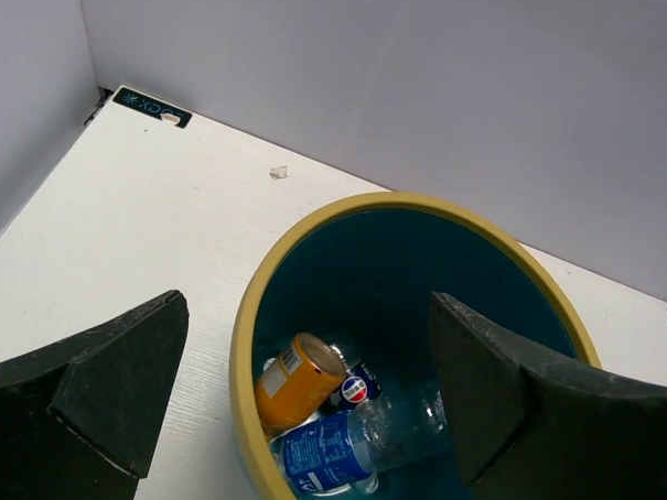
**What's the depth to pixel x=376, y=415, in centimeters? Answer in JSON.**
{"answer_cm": 44.3}

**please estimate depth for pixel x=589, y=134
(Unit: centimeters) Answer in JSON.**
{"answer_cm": 54.7}

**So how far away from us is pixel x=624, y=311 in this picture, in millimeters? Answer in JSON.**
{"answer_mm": 726}

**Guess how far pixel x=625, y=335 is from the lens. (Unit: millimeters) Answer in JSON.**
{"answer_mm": 701}

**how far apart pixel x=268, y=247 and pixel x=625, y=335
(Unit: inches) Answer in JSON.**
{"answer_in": 23.1}

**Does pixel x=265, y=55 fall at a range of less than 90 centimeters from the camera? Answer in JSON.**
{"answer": true}

